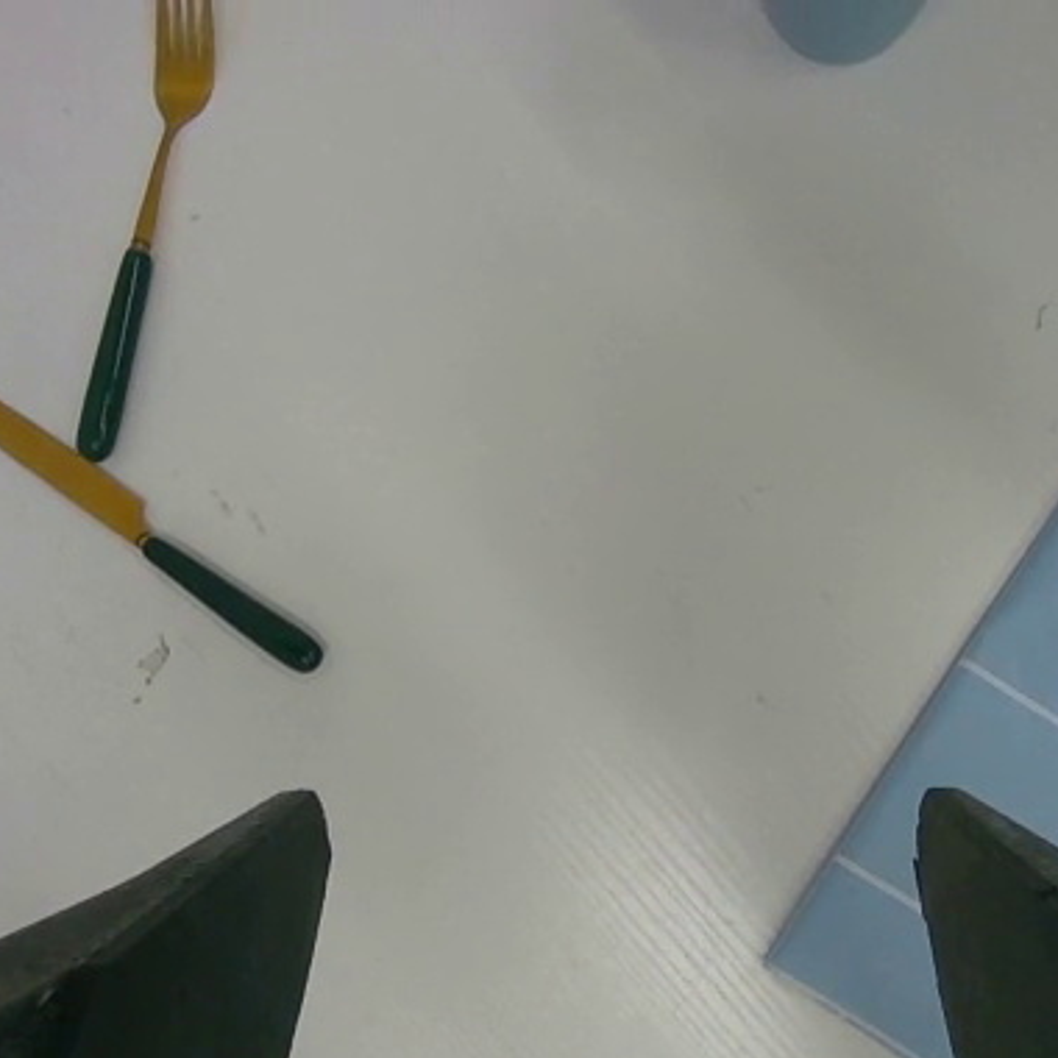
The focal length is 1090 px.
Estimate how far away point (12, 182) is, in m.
0.43
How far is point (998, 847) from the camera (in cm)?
11.5
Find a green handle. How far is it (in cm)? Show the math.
Position in the image: (254, 619)
Opposite edges: (143, 546), (319, 663)
Size in the image = sqrt((319 - 143)**2 + (663 - 546)**2) = 211 px
Real size ~ 8.4 cm
Depth = focal length * real size / size in the image = 1090 * 8.4 / 211 = 43.4 cm
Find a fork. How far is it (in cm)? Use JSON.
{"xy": [190, 84], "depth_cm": 41.7}
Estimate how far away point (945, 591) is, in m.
0.39
